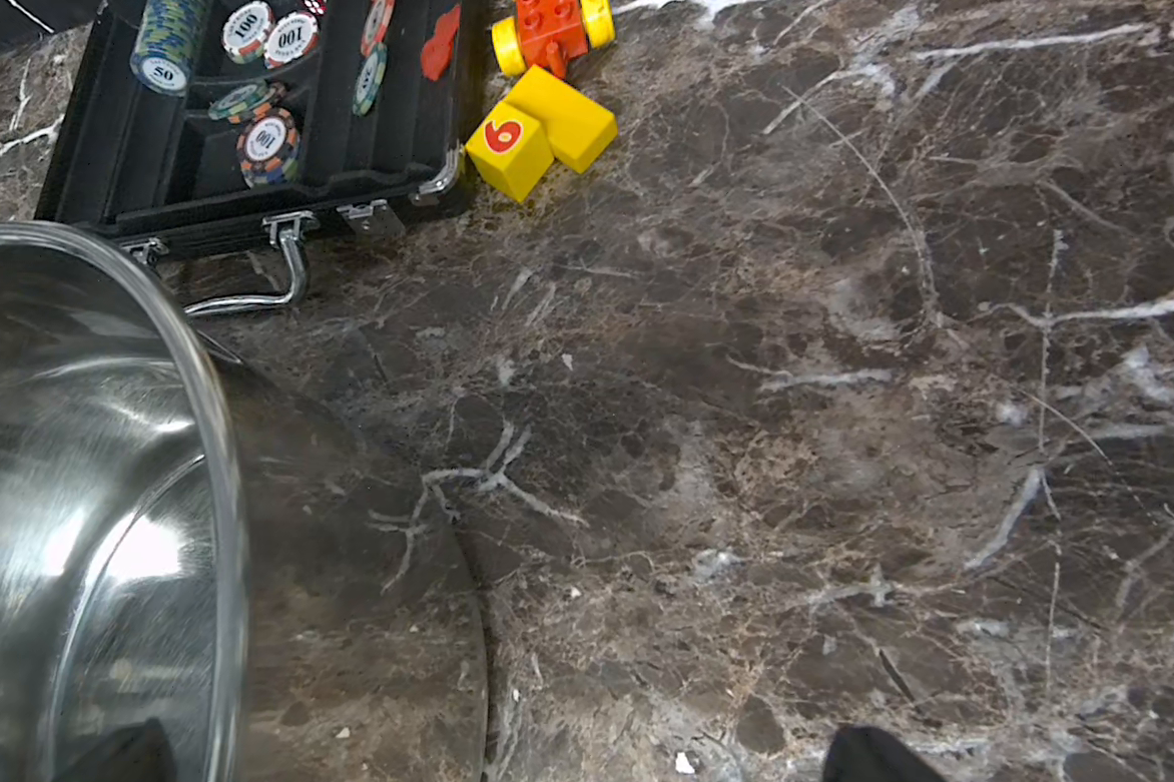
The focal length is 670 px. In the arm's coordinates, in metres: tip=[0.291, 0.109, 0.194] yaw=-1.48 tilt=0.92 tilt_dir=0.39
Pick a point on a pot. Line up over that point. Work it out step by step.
Pot: pixel (7, 530)
Spot straight below the gripper: (670, 705)
Offset right in the image ≈ -0.276 m
Offset up in the image ≈ 0.062 m
Image right, in the arm's axes = (cos(yaw), sin(yaw)) = (cos(-1.48), sin(-1.48)) = (0.091, -0.996)
Image up, in the arm's axes = (-sin(yaw), cos(yaw)) = (0.996, 0.091)
Move = offset right * image right + offset up * image up = -0.276 * (0.091, -0.996) + 0.062 * (0.996, 0.091) = (0.037, 0.281) m
Target = tip + move = (0.291, 0.109) + (0.037, 0.281) = (0.328, 0.390) m
Length of the move = sqrt(0.037^2 + 0.281^2) = 0.283 m
Lined up before moving (within 0.02 m)? 0.283 >= 0.02, so no
